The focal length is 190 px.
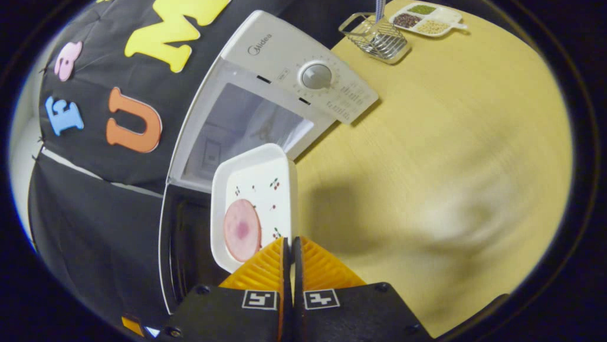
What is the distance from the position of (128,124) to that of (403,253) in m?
0.958

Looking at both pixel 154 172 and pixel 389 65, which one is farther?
pixel 154 172

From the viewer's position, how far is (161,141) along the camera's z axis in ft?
2.064

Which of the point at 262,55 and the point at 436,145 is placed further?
the point at 436,145

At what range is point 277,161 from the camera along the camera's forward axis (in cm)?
19.6

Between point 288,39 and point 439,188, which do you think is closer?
point 288,39

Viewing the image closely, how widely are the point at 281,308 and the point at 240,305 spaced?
18 millimetres

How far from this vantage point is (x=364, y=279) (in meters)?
0.231

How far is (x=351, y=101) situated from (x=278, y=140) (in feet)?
0.593

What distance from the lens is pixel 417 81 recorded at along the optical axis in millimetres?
252

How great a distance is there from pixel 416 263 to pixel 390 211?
9.4 cm

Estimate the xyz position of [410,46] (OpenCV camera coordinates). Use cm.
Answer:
(22.4, -27.5, 25.4)

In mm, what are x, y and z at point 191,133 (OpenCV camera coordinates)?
(-191, -73, 279)

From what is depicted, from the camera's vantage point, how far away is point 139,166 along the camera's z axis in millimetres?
678

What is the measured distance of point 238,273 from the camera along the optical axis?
9.2 centimetres

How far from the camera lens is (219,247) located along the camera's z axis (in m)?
0.211

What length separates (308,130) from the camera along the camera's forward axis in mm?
361

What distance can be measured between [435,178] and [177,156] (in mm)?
435

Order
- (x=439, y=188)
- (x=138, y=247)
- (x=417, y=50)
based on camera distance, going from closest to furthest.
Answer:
(x=439, y=188) → (x=417, y=50) → (x=138, y=247)

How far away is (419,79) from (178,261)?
0.586 metres

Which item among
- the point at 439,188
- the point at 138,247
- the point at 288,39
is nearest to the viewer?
the point at 288,39

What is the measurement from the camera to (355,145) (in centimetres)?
33.0

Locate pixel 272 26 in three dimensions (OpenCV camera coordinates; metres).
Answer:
(-0.029, -0.186, 0.154)
